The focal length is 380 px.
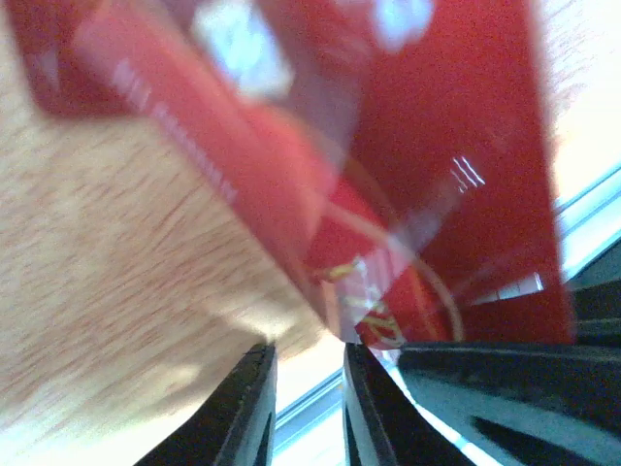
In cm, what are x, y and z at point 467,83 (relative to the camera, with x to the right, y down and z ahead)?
(3.7, -3.4, 8.8)

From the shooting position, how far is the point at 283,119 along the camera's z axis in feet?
0.23

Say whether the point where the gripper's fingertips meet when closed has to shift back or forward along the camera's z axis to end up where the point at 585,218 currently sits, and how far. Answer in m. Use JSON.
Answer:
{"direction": "forward", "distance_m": 0.049}

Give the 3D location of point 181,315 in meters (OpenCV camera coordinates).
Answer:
(-0.026, 0.018, 0.080)

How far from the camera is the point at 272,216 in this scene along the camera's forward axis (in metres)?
0.08

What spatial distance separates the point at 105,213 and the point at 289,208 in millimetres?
34

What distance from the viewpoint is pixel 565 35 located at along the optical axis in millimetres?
97

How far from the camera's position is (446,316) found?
8.1cm

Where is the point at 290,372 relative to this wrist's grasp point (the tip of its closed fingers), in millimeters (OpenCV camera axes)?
(-5, 5, 9)

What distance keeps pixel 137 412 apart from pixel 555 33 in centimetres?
13.6

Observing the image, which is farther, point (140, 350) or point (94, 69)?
point (140, 350)

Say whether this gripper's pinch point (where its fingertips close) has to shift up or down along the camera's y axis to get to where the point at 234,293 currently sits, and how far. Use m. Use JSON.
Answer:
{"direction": "up", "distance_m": 0.020}

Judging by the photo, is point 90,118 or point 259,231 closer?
point 90,118

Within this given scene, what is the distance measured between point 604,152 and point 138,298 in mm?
153

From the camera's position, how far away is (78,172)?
0.195 feet

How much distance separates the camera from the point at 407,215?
0.09 meters

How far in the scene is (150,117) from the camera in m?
0.06

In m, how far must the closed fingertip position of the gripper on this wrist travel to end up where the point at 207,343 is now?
0.03

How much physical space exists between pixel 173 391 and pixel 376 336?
0.163 ft

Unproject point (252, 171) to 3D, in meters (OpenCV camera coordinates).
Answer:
(-0.010, -0.011, 0.073)

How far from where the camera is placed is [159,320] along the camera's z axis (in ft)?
0.26

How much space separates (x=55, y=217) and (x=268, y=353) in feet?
0.17

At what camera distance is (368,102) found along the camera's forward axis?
7.7 cm

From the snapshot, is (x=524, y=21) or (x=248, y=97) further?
(x=524, y=21)
